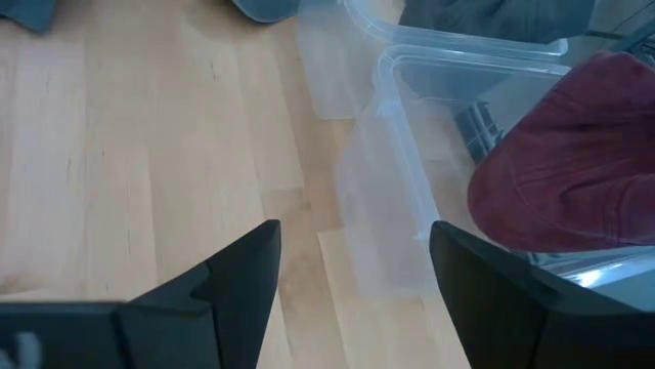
### If the gripper must avoid moving toward the hat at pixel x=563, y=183, should it shift right or left in the camera image?
Left

### Is the gripper's left side, from the camera's view, the side facing the hat?
No

